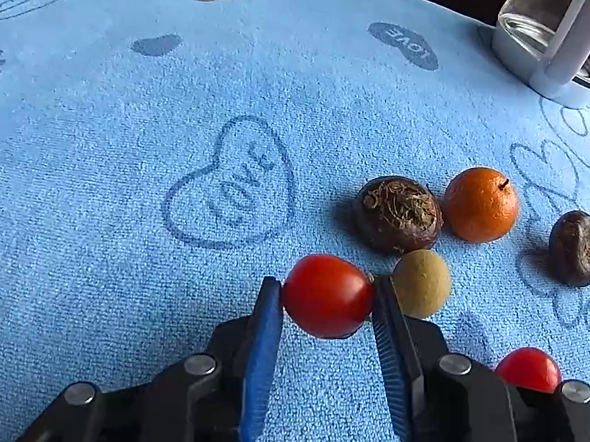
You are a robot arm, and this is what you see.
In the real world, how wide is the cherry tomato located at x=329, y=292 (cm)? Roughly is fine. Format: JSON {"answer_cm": 3}
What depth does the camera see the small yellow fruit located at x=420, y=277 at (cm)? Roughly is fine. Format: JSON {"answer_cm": 15}
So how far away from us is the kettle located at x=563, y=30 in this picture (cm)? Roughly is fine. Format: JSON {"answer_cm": 31}
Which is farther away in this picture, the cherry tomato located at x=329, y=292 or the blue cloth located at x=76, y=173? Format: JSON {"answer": "blue cloth"}
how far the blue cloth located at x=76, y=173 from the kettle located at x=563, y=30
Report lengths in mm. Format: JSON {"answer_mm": 389}
